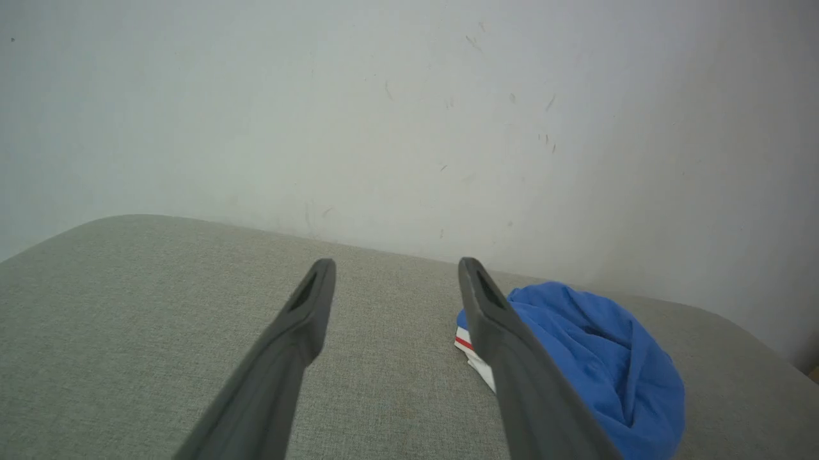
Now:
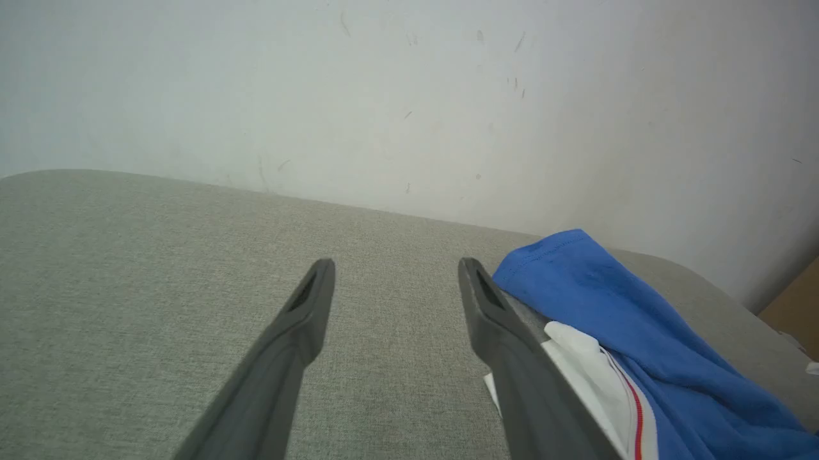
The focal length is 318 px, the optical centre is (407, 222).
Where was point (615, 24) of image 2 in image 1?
[643, 85]
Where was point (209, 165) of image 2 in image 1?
[261, 210]
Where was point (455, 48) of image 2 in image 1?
[488, 109]
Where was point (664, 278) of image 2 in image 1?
[701, 335]
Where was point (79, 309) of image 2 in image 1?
[165, 352]
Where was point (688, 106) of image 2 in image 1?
[721, 158]
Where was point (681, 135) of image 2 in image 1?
[716, 187]
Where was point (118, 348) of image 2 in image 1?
[198, 390]
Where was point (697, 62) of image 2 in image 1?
[728, 117]
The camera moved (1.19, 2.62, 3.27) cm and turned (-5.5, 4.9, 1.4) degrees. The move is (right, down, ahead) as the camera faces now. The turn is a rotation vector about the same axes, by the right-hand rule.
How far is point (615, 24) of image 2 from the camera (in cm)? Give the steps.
Same point in image 1: (643, 85)
Lens distortion: too large to triangulate
Depth ≈ 48.1 cm
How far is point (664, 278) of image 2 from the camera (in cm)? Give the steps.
Same point in image 1: (701, 335)
Lens distortion: too large to triangulate
Depth ≈ 46.6 cm
